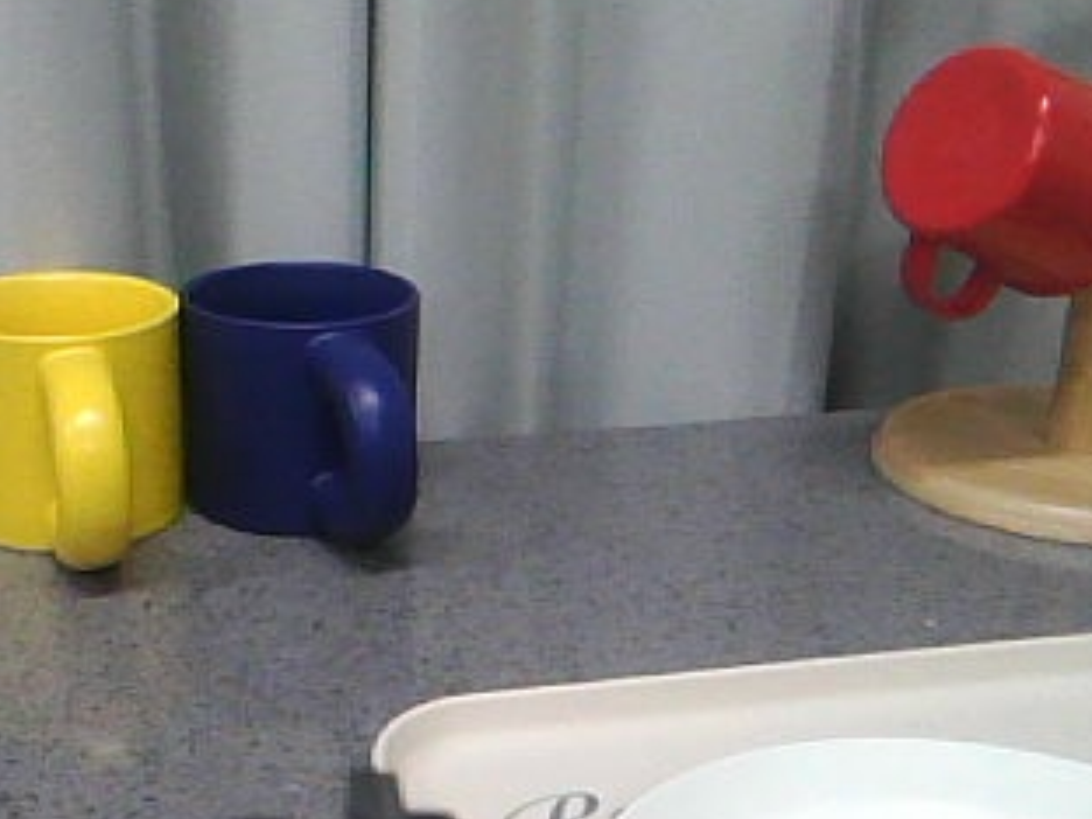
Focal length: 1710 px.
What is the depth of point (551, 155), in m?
0.690
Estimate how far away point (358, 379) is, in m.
0.577
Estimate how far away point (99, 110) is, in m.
0.647
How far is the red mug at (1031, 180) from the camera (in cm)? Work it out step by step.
True size ≈ 8.9 cm
Opposite edges: (1004, 45), (1054, 296)
Size in the image = √((1054 − 1004)² + (296 − 45)²) = 256 px
Distance = focal length × true size ÷ size in the image = 1710 × 8.9 ÷ 256 = 59.4 cm
